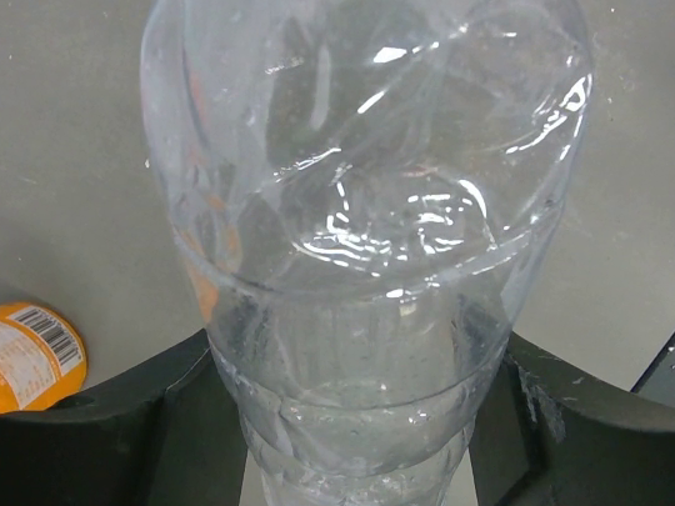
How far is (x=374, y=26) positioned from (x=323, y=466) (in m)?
0.20

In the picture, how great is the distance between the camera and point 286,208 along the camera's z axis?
0.23 metres

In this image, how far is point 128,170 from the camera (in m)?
0.24

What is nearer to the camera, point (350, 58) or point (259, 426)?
point (259, 426)

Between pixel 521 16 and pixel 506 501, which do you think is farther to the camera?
pixel 521 16

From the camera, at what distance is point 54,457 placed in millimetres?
53

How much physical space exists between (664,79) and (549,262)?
0.352 ft

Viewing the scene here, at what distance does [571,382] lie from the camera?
8.2cm

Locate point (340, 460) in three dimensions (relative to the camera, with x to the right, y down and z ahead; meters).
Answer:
(0.001, 0.043, 0.102)

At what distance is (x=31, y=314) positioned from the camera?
241 millimetres

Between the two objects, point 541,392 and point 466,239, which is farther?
point 466,239

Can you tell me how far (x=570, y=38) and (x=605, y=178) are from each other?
0.238 feet

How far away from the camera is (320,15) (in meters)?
0.23

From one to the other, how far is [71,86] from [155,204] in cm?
6.7

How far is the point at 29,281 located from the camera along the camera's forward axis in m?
0.25

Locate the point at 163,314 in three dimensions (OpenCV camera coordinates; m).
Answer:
(-0.091, 0.032, 0.258)

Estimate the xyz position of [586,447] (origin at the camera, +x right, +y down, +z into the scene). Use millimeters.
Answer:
(34, 27, 65)

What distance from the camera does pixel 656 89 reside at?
0.774 ft

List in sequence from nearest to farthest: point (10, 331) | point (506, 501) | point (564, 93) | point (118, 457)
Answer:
point (118, 457) → point (506, 501) → point (10, 331) → point (564, 93)

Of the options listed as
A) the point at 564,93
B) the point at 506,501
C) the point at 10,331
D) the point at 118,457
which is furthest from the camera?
the point at 564,93

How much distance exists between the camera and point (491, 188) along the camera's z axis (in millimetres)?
245

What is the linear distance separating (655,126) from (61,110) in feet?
0.97

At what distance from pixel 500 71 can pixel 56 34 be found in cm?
21.3
